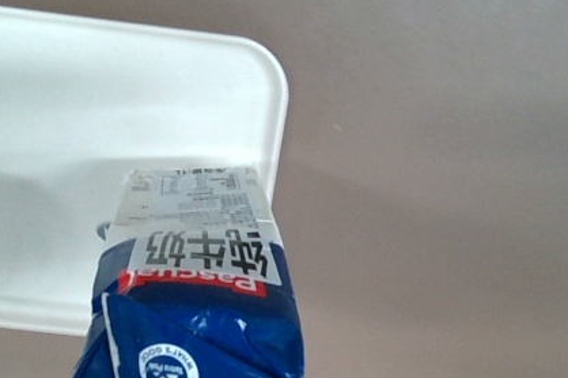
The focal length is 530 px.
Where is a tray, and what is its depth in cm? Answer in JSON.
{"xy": [31, 109], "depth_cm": 33.6}
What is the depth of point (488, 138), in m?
0.349
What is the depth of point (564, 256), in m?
0.383
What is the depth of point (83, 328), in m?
0.394
